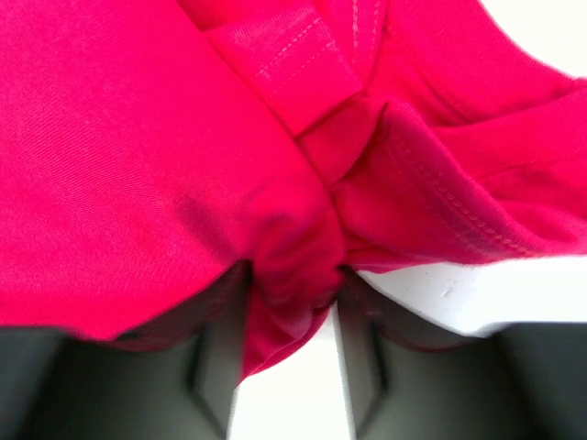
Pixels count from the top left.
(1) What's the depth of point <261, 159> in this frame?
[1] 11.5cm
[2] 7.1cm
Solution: 1
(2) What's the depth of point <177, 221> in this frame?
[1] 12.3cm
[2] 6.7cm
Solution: 1
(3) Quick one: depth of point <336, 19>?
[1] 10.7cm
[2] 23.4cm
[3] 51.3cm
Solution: 1
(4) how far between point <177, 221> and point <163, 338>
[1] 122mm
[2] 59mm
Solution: 2
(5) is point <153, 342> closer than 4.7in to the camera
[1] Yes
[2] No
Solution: 1
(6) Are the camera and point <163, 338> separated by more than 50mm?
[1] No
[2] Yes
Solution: 2
